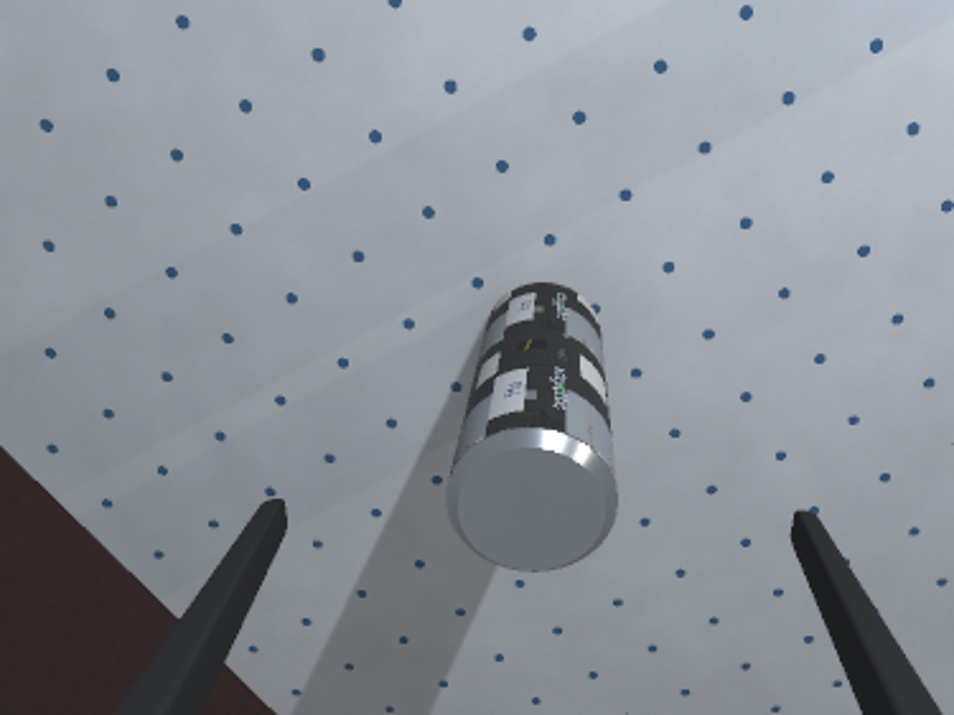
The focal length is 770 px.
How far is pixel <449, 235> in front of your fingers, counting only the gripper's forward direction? 0.220 metres.
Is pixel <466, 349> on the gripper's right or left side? Left.
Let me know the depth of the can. 0.226 metres.
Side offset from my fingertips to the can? 0.003 metres left.
